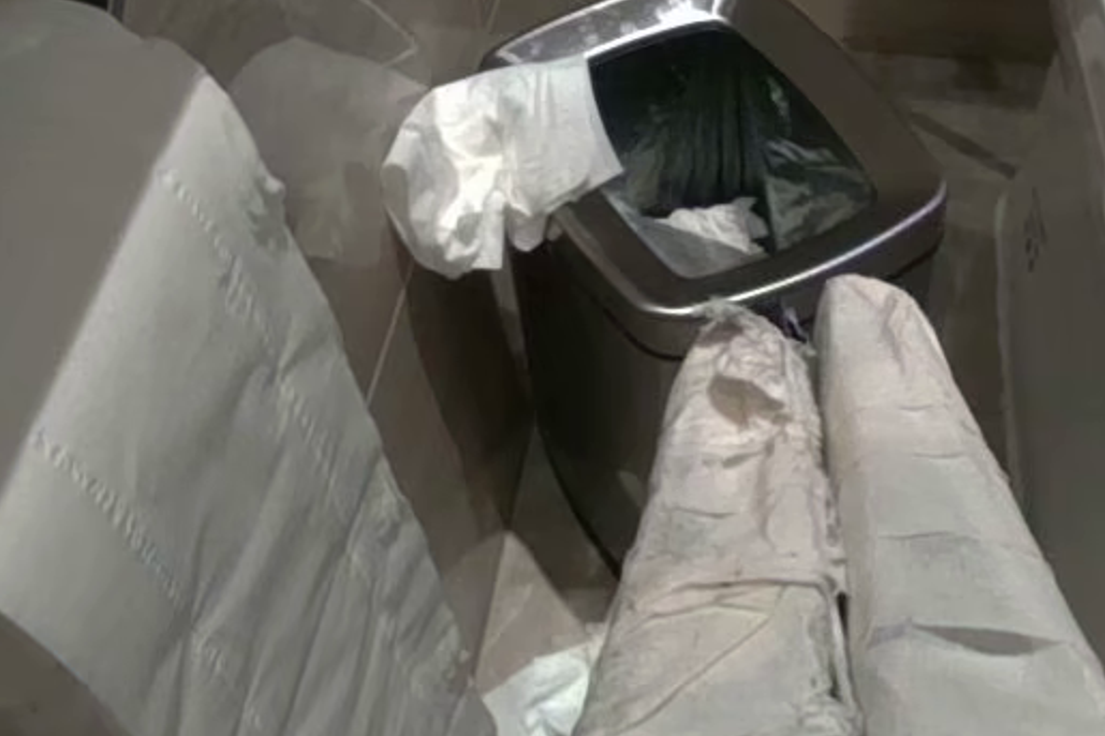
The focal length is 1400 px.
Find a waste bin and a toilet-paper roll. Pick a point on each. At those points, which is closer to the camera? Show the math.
Waste bin: pixel (782, 192), depth ≈ 78.2 cm
Toilet-paper roll: pixel (28, 406), depth ≈ 20.8 cm
Depths: 20.8 < 78.2
Answer: toilet-paper roll
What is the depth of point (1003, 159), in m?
1.142
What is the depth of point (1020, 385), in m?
0.927
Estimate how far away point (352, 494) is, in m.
0.321
